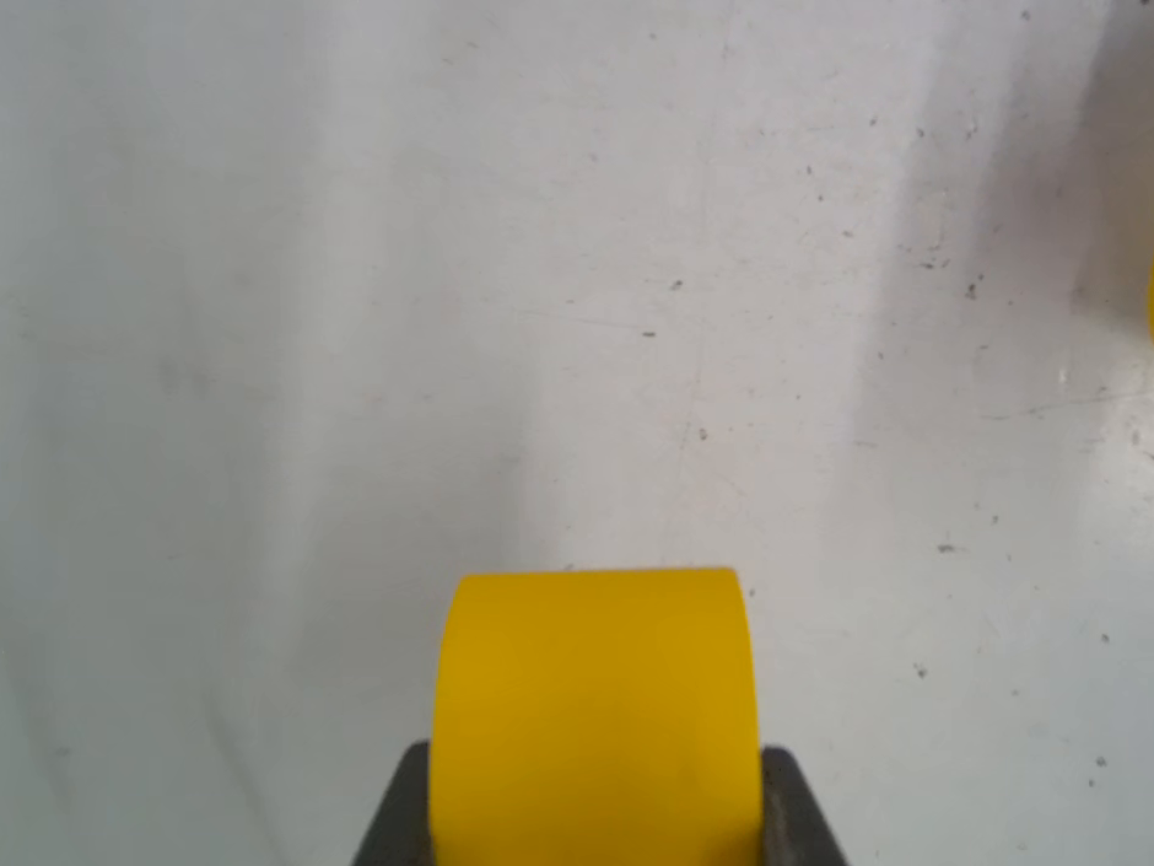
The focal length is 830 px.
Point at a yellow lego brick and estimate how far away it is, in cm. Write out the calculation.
Pixel: (598, 700)
Edge pixels: (430, 810), (760, 810)
Apparent size = 760 - 430 = 330 px
True size ~ 3.2 cm
Depth = focal length * true size / apparent size = 830 * 3.2 / 330 = 8.0 cm
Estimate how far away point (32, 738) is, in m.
0.191
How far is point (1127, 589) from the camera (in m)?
0.150
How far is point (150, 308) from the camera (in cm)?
17.1
